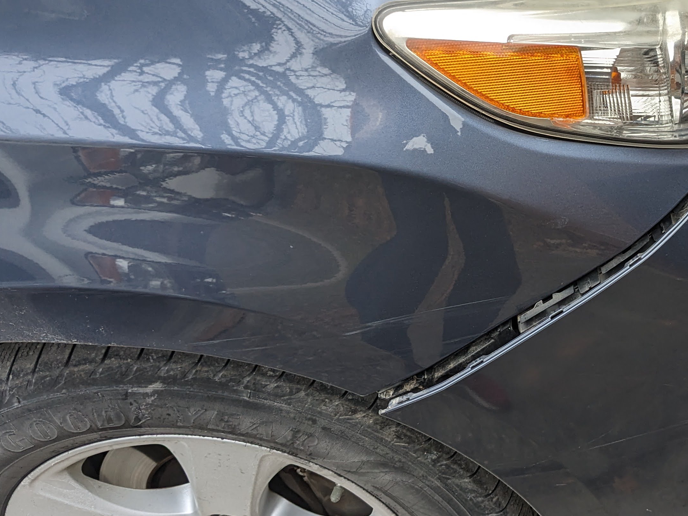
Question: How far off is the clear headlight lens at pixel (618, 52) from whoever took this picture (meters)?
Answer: 1.35 m

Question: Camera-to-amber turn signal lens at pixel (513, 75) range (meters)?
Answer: 1.32 m

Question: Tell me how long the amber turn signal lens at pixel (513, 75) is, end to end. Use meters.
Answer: 0.17 m

